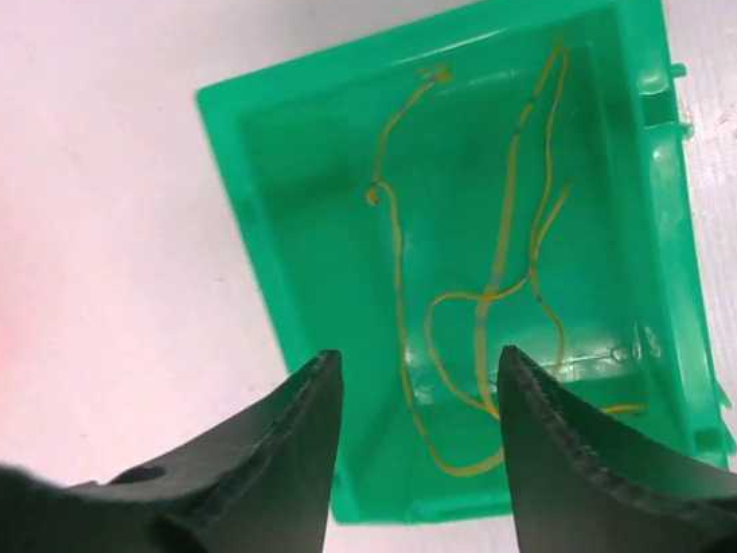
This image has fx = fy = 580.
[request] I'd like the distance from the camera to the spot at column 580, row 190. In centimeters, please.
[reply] 21 centimeters
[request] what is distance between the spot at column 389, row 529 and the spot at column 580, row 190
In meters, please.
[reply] 0.19 meters
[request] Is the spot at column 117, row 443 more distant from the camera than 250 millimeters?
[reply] Yes
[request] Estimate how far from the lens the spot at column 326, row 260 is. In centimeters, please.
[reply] 20 centimeters
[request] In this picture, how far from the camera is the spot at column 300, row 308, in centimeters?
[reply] 18 centimeters
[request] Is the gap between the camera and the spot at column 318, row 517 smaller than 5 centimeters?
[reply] No
